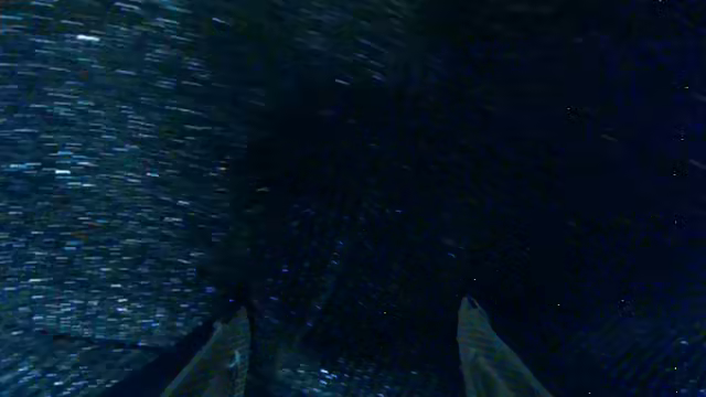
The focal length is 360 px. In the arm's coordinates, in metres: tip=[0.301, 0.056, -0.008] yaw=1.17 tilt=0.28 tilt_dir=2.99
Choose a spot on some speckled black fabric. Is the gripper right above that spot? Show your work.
Speckled black fabric: pixel (364, 165)
Going straight down, the gripper lands at: (349, 328)
Gap right in the picture ~ 0.003 m
Gap up in the picture ~ 0.044 m
Picture right, in the arm's axes = (cos(yaw), sin(yaw)) = (cos(1.17), sin(1.17)) = (0.390, 0.921)
Picture up, in the arm's axes = (-sin(yaw), cos(yaw)) = (-0.921, 0.390)
Move = gap right * picture right + gap up * picture up = 0.003 * (0.390, 0.921) + 0.044 * (-0.921, 0.390) = (-0.039, 0.020) m
New position = tip + move = (0.301, 0.056) + (-0.039, 0.020) = (0.262, 0.076) m
Length of the move = sqrt((-0.039)**2 + 0.020**2) = 0.044 m
Lined up (within 0.02 m)? 0.044 >= 0.02, so no
